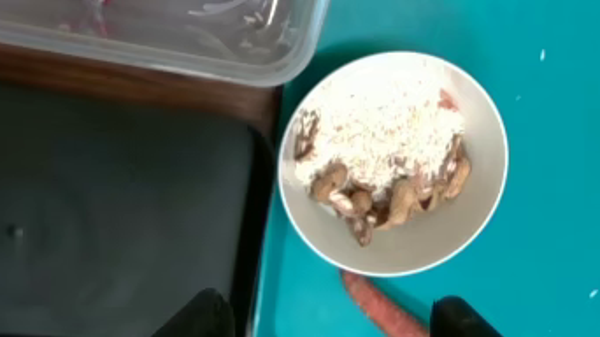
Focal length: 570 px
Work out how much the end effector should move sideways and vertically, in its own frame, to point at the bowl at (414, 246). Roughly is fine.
Right: 4 centimeters; down: 13 centimeters.

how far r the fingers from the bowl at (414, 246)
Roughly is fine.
23 centimeters.

